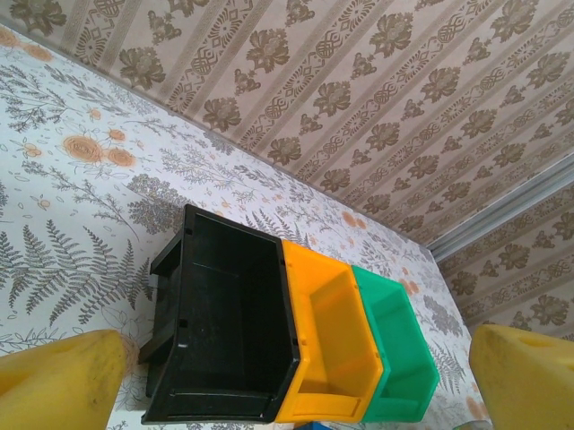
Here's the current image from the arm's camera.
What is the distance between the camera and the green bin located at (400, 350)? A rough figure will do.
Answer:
495 mm.
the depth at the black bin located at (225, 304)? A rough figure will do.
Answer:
396 mm.
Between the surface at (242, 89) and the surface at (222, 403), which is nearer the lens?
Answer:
The surface at (222, 403).
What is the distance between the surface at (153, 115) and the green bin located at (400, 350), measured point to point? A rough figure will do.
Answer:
498 mm.
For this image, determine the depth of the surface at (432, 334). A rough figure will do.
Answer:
677 mm.
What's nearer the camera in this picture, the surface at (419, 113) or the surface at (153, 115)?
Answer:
The surface at (153, 115).
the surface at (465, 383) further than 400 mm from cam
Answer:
Yes.
